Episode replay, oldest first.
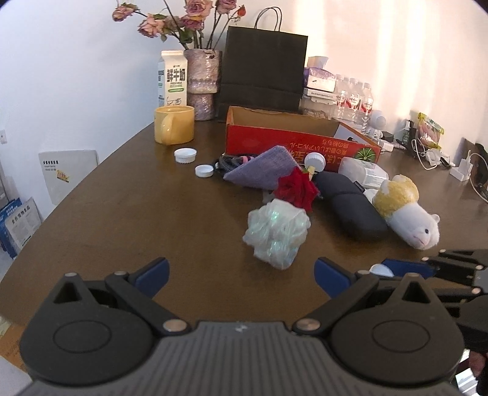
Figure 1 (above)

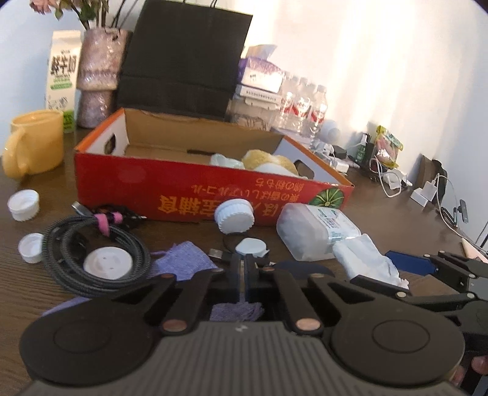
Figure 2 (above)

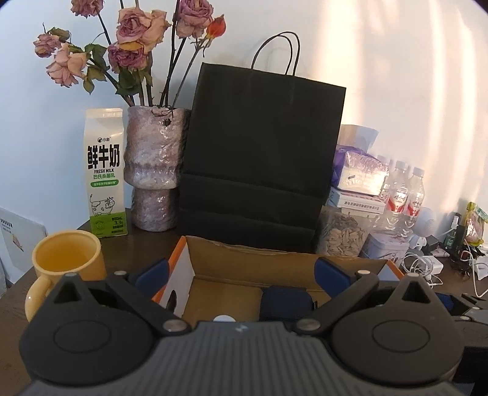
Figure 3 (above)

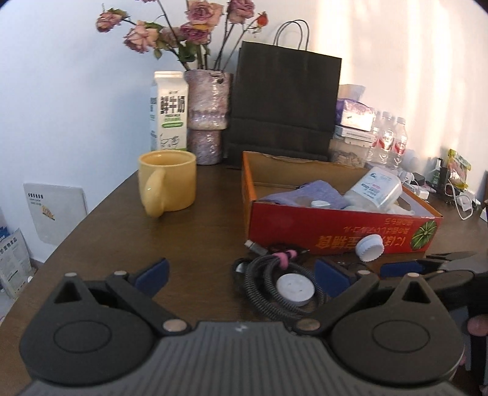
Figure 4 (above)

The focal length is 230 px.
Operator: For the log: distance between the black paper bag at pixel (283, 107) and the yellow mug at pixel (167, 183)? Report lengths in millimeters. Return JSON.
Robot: {"answer_mm": 349}
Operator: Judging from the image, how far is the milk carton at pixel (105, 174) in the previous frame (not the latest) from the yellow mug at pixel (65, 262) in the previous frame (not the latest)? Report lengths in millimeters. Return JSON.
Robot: {"answer_mm": 168}
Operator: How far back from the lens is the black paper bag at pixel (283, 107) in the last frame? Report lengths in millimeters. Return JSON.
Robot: {"answer_mm": 514}
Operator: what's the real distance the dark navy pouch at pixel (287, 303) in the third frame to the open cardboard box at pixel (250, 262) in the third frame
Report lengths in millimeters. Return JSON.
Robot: {"answer_mm": 80}
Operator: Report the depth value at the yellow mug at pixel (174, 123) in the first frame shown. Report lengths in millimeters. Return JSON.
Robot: {"answer_mm": 461}
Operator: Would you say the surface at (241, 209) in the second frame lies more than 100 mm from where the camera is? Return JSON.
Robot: {"answer": true}
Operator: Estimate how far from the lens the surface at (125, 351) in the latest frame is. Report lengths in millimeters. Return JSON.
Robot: {"answer_mm": 43}
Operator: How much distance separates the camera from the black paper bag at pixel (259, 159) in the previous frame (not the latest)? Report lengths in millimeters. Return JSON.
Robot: {"answer_mm": 379}
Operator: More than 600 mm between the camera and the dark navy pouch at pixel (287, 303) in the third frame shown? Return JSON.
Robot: {"answer": false}
